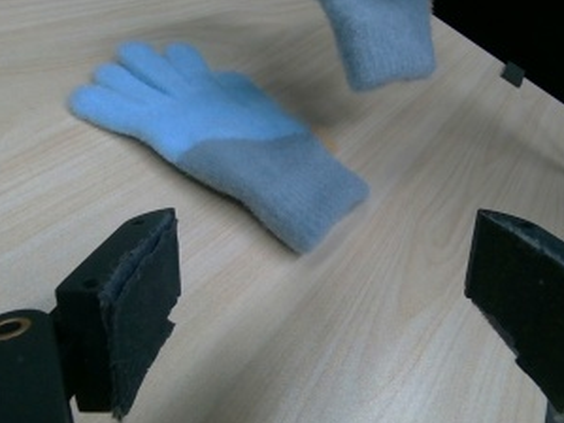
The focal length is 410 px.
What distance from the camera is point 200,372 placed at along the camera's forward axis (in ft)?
0.425

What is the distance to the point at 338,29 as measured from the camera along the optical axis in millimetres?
160

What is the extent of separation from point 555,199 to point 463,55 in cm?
17.5

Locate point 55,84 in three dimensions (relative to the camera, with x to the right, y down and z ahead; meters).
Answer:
(-0.101, -0.057, 0.183)

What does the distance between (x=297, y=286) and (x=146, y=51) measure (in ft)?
0.450

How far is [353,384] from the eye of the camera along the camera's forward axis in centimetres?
14.5

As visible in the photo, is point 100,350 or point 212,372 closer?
point 100,350

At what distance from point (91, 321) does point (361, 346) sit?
0.374 feet

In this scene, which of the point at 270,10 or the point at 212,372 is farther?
the point at 270,10

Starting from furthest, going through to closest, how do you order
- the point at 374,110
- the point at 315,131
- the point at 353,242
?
the point at 374,110
the point at 315,131
the point at 353,242

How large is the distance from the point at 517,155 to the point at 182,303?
27.1cm

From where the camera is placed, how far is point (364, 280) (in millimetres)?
175

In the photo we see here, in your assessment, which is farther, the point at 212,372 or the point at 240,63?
the point at 240,63

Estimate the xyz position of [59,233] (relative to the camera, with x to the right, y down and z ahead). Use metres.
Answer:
(-0.076, 0.007, 0.142)

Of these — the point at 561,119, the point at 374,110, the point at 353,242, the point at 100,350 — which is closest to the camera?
the point at 100,350

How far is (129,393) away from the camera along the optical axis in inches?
2.84

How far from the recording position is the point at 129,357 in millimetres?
72

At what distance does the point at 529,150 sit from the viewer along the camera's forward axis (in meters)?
0.311

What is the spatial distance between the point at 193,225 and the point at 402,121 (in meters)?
0.170

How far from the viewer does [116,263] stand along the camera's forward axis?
7.1cm

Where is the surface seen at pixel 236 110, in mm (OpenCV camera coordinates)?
(-22, -49, 198)

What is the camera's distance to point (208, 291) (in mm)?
147

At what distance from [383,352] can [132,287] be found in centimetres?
11.5
